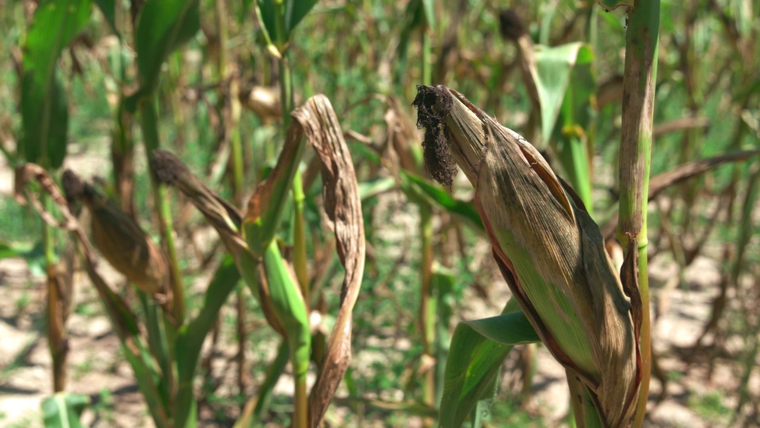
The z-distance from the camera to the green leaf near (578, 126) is 1052 millimeters.
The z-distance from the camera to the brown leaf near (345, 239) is 875 millimeters.
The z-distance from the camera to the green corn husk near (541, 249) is 717 millimeters.
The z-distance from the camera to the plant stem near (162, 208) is 1041 millimeters.
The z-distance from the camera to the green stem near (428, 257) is 1305 millimeters.
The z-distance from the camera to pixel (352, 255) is 869 millimeters.
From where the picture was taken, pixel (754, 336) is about 1443 millimeters away.
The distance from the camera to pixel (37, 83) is 1071 millimeters.
